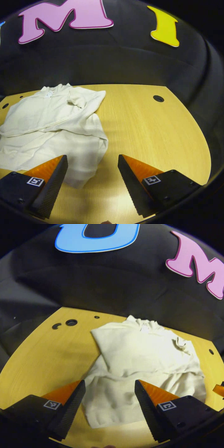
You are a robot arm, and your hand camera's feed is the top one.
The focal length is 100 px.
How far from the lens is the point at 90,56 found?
0.352 meters

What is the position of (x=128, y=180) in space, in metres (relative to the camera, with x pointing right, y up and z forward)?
(0.025, -0.087, 0.088)

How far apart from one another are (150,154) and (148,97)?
30.8 centimetres

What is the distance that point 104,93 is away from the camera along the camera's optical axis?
0.425 m

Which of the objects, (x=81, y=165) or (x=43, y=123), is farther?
(x=43, y=123)

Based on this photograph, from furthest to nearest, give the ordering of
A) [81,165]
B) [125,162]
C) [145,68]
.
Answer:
[145,68], [81,165], [125,162]

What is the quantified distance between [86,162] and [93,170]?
0.091 feet

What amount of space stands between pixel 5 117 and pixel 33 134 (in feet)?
0.912

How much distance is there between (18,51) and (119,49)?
444mm

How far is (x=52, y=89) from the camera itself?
1.522 feet

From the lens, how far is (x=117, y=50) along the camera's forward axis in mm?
341

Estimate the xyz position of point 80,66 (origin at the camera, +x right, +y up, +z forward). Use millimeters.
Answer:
(-132, 234, 395)

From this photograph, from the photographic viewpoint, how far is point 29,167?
0.145 meters

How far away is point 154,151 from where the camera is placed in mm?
249

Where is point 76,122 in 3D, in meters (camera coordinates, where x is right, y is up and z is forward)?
(-0.096, -0.034, 0.261)

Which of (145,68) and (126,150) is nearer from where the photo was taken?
(126,150)

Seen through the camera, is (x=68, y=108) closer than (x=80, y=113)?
No

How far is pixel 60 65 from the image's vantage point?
0.361 meters

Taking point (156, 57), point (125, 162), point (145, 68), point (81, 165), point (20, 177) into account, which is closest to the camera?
point (20, 177)

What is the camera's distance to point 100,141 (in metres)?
0.259

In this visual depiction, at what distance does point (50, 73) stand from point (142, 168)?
1.734 ft

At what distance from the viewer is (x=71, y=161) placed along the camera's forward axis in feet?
0.638

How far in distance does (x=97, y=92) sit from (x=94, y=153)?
298mm
